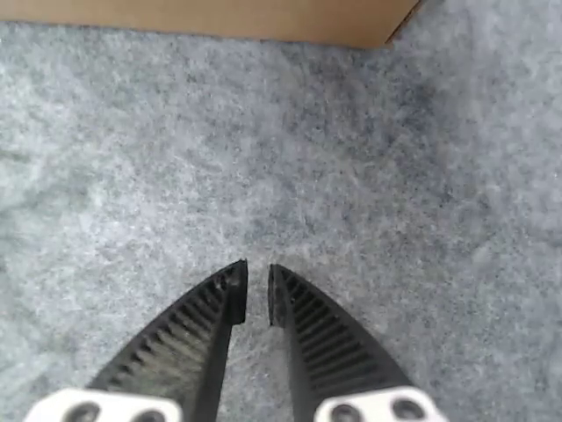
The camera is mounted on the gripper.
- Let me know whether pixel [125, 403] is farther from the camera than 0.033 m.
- yes
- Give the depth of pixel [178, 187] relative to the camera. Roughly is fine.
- around 0.15 m
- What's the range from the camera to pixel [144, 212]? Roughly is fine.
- around 0.14 m
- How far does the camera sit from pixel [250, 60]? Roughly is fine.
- around 0.15 m
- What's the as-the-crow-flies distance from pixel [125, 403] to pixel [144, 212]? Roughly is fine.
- around 0.08 m
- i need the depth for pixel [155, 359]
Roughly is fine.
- around 0.09 m
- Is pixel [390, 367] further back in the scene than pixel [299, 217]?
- no
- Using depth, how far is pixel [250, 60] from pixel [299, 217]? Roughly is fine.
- around 0.06 m
